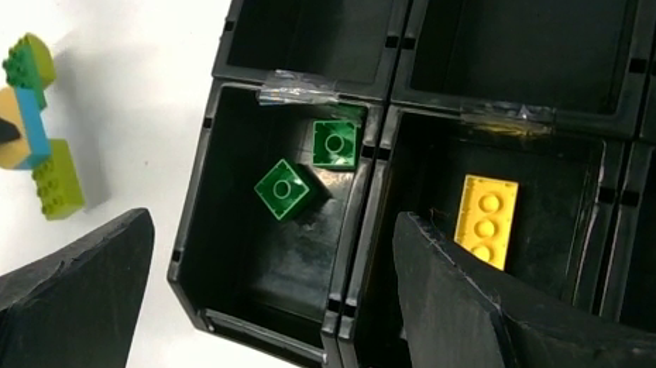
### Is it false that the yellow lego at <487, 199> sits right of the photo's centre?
no

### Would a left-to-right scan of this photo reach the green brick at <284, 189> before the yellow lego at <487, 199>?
yes

